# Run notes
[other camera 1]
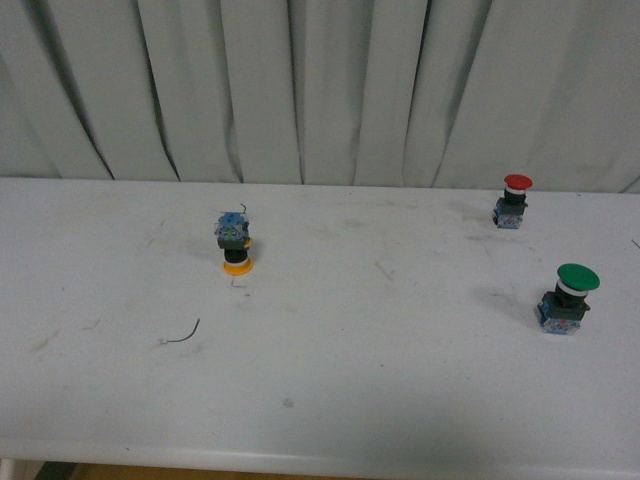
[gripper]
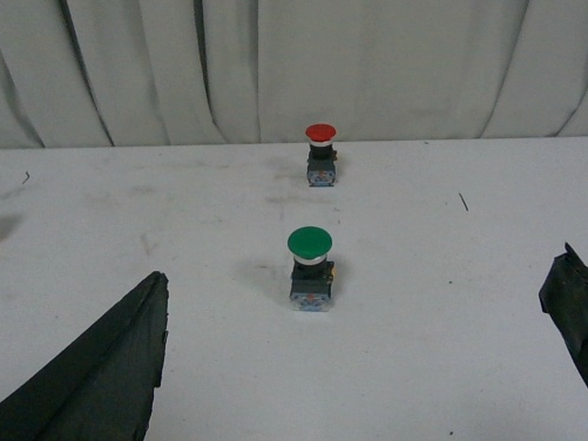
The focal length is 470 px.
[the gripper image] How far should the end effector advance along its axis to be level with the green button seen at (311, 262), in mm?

222 millimeters.

